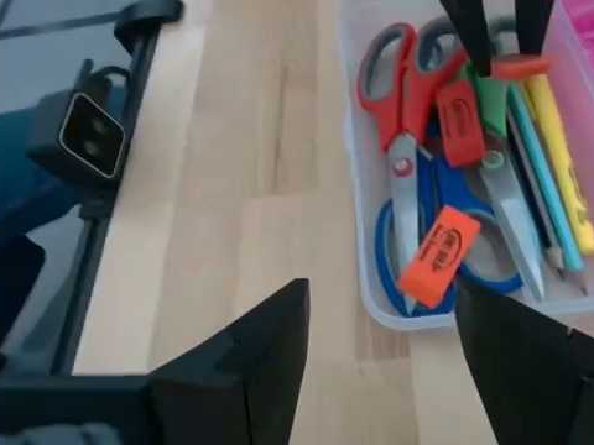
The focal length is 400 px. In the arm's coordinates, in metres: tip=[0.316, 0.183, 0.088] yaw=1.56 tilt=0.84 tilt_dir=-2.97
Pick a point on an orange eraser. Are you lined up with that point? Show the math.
Orange eraser: at (425, 279)
Where the gripper would land if it went straight down: (404, 351)
Offset right in the image ≈ 0.013 m
Offset up in the image ≈ 0.027 m
Image right, in the arm's axes = (cos(yaw), sin(yaw)) = (cos(1.56), sin(1.56)) = (0.011, 1.000)
Image up, in the arm's axes = (-sin(yaw), cos(yaw)) = (-1.000, 0.011)
Move = offset right × image right + offset up × image up = 0.013 × (0.011, 1.000) + 0.027 × (-1.000, 0.011) = (-0.027, 0.013) m
New position = tip + move = (0.316, 0.183) + (-0.027, 0.013) = (0.289, 0.196) m
Length of the move = √((-0.027)² + 0.013²) = 0.030 m
Lined up (within 0.02 m)? 0.030 ≥ 0.02, so no
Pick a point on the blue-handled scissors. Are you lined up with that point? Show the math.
Blue-handled scissors: at (444, 190)
Where the gripper would land if it went straight down: (404, 351)
Offset right in the image ≈ 0.028 m
Offset up in the image ≈ 0.079 m
Image right, in the arm's axes = (cos(yaw), sin(yaw)) = (cos(1.56), sin(1.56)) = (0.011, 1.000)
Image up, in the arm's axes = (-sin(yaw), cos(yaw)) = (-1.000, 0.011)
Move = offset right × image right + offset up × image up = 0.028 × (0.011, 1.000) + 0.079 × (-1.000, 0.011) = (-0.079, 0.029) m
New position = tip + move = (0.316, 0.183) + (-0.079, 0.029) = (0.237, 0.212) m
Length of the move = √((-0.079)² + 0.029²) = 0.084 m
Lined up (within 0.02 m)? 0.084 ≥ 0.02, so no
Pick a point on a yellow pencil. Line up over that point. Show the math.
Yellow pencil: at (562, 168)
Where the gripper would land if it went straight down: (404, 351)
Offset right in the image ≈ 0.090 m
Offset up in the image ≈ 0.089 m
Image right, in the arm's axes = (cos(yaw), sin(yaw)) = (cos(1.56), sin(1.56)) = (0.011, 1.000)
Image up, in the arm's axes = (-sin(yaw), cos(yaw)) = (-1.000, 0.011)
Move = offset right × image right + offset up × image up = 0.090 × (0.011, 1.000) + 0.089 × (-1.000, 0.011) = (-0.088, 0.091) m
New position = tip + move = (0.316, 0.183) + (-0.088, 0.091) = (0.228, 0.274) m
Length of the move = √((-0.088)² + 0.091²) = 0.127 m
Lined up to begin with (within 0.02 m)? 0.127 ≥ 0.02, so no
